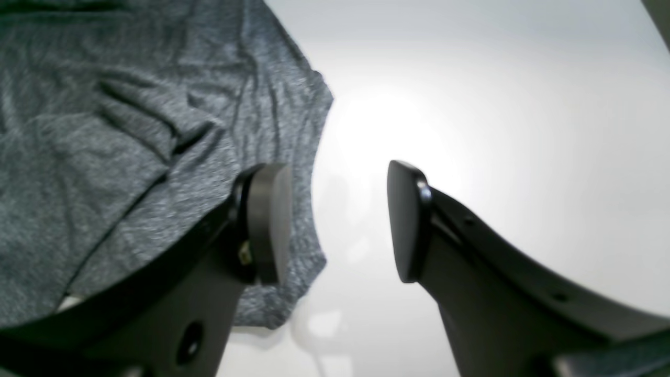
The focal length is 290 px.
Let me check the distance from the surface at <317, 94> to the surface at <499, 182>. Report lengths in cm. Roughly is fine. 17 centimeters
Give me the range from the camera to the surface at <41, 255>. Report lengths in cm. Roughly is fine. 21 centimeters
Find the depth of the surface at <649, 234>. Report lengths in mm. 219 millimeters
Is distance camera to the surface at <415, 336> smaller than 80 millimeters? No
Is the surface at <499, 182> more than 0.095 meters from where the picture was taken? Yes
